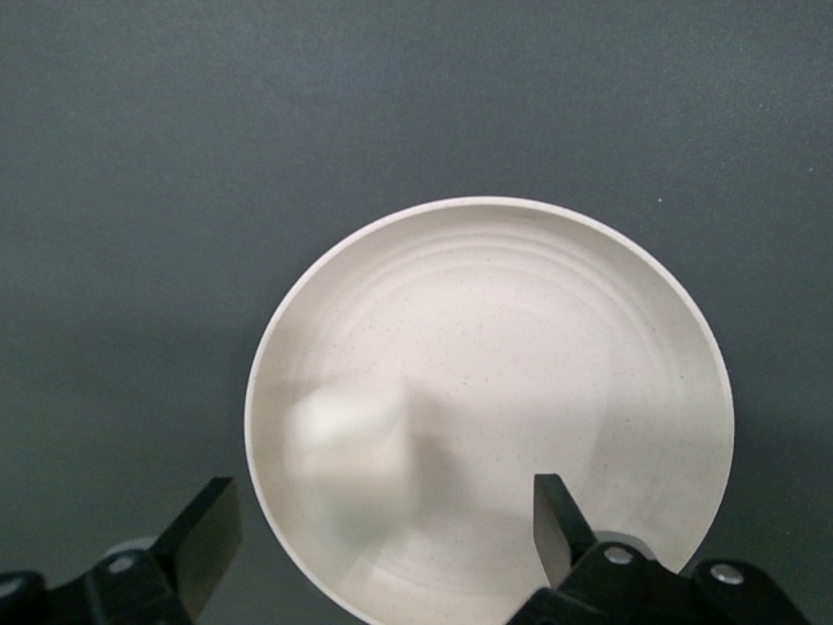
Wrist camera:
### Pulling the plate at (547, 352) toward the side edge of the photo it's farthest from: left or right?
left

### Tapping the plate at (547, 352) on its right edge sends it which way, toward the centre or away from the centre of the image?
toward the centre

